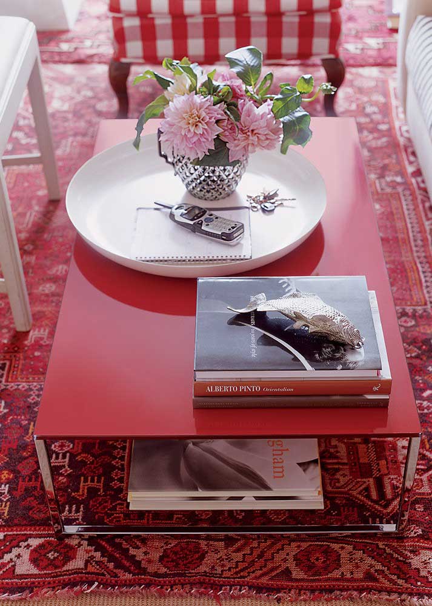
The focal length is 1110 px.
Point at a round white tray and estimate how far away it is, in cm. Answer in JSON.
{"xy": [157, 180], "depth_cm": 241.8}
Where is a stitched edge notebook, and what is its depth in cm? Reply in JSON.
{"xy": [184, 240], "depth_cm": 223.2}
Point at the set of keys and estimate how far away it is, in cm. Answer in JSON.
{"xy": [268, 201], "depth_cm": 234.4}
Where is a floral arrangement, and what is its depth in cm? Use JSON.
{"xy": [228, 109], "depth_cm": 216.2}
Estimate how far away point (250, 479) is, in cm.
212.0
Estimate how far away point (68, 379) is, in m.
2.010
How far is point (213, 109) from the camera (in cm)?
212.4
